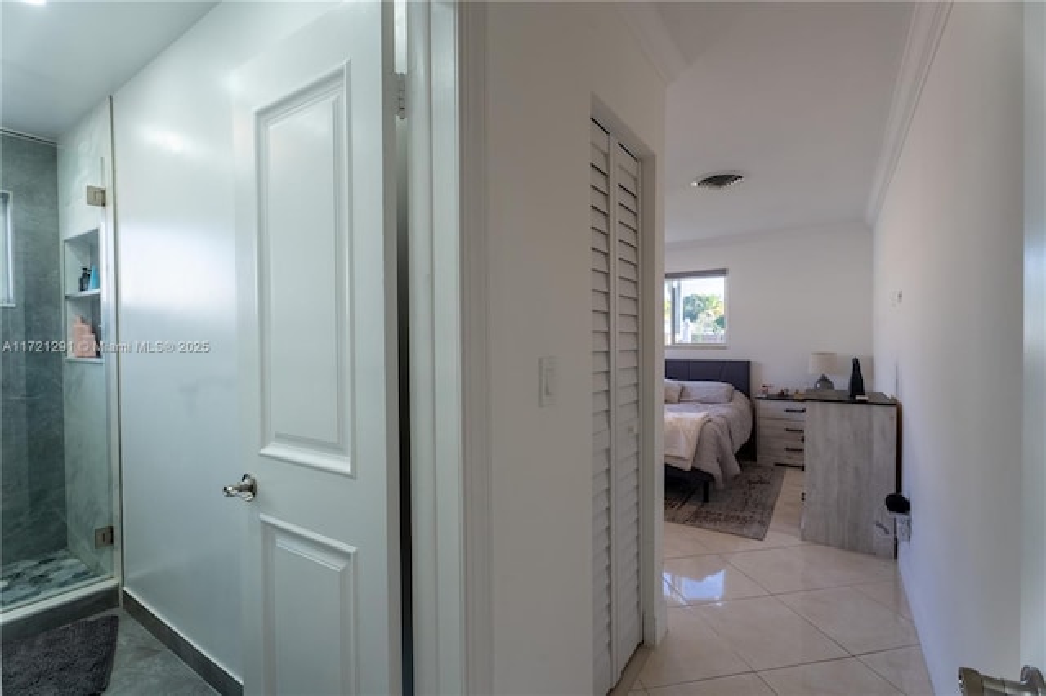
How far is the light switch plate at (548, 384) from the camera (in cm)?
116.4
